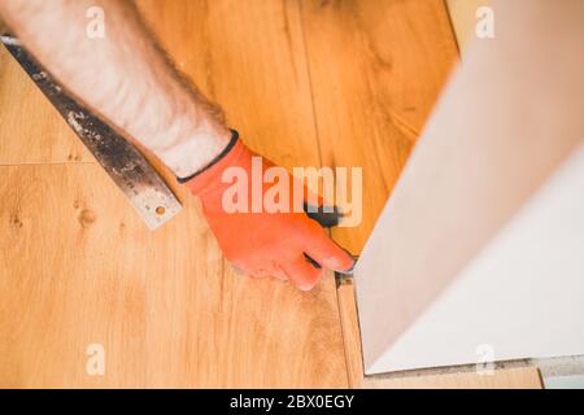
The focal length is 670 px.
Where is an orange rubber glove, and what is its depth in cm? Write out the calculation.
Location: (265, 228)
Endpoints: (197, 173), (321, 275)
Size in pixels = √((321 - 197)² + (275 - 173)²) = 161 px
True size ≈ 15.9 cm
Depth = focal length × true size / size in pixels = 670 × 15.9 / 161 = 66.2 cm
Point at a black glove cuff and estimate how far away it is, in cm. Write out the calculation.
Location: (214, 160)
Endpoints: (178, 182), (238, 136)
Size in pixels = √((238 - 178)² + (182 - 136)²) = 76 px
True size ≈ 7.5 cm
Depth = focal length × true size / size in pixels = 670 × 7.5 / 76 = 66.1 cm
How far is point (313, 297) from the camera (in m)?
0.688
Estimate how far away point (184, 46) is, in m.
0.832
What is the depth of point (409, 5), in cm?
87.2
